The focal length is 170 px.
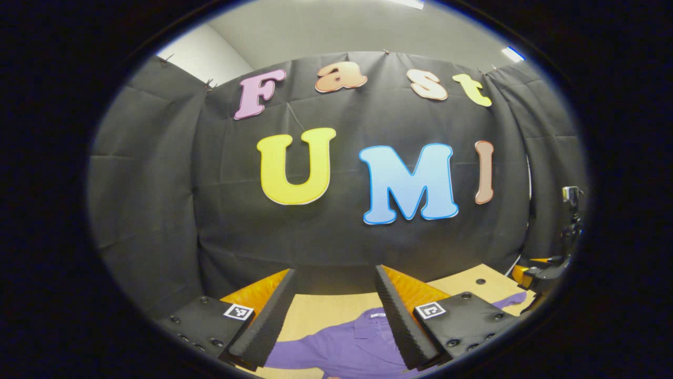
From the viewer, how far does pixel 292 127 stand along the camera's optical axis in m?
0.71

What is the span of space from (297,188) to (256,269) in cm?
52.6

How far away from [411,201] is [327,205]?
35.8cm

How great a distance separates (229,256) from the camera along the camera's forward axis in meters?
0.73

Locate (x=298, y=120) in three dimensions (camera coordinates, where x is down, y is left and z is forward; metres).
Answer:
(-0.400, 0.182, 0.712)

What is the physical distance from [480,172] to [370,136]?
0.61 metres

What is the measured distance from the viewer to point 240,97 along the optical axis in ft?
2.43

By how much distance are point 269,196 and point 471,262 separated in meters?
1.13

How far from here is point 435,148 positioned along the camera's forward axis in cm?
64.8

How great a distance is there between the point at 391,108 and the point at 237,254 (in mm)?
1136

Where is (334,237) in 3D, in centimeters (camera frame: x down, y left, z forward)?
(20.3, 0.9, 69.2)

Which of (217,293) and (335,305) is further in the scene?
(217,293)

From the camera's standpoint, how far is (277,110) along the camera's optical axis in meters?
0.72

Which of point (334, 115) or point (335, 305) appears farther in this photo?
point (334, 115)

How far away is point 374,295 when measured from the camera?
626 mm

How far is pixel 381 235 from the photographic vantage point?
26.57 inches

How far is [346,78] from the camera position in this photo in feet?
2.28

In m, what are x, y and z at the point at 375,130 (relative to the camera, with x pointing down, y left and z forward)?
(-0.324, -0.170, 0.683)

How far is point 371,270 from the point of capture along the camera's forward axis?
2.208 feet

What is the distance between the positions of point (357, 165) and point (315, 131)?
0.843 feet
